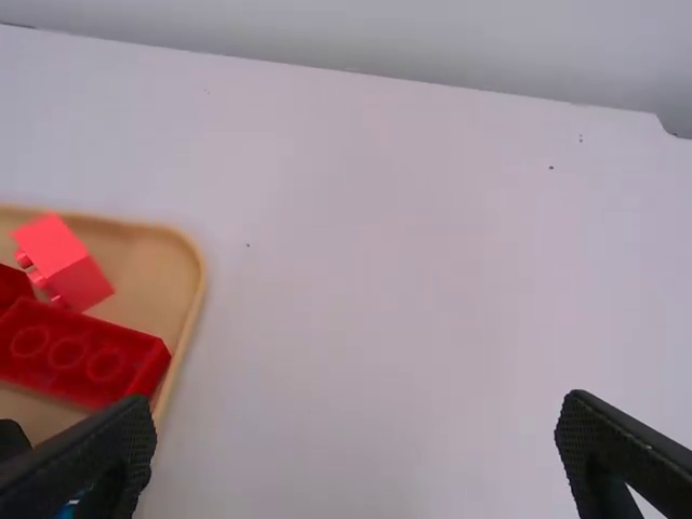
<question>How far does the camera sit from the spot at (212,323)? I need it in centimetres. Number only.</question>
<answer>20.6</answer>
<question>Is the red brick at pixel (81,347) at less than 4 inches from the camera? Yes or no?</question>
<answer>no</answer>
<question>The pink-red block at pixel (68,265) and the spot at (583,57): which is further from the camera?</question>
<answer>spot at (583,57)</answer>
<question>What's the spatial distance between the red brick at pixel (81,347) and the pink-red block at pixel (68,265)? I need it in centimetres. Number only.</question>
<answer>3.8</answer>
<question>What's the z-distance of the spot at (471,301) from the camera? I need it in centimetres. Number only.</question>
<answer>22.7</answer>
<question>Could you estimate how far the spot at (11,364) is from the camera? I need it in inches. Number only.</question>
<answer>6.4</answer>
